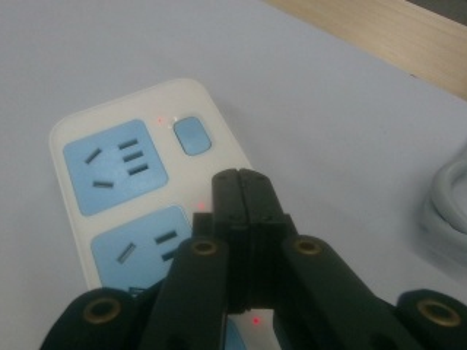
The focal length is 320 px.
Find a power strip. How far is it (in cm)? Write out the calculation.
Position in the image: (142, 149)
Edges: (69, 216), (244, 155)
Size in pixels = √((244 - 69)² + (216 - 155)²) = 185 px
True size ≈ 6.9 cm
Depth = focal length × true size / size in pixels = 320 × 6.9 / 185 = 11.9 cm
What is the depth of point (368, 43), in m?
0.220
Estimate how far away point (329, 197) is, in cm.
14.9
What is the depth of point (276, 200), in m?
0.087
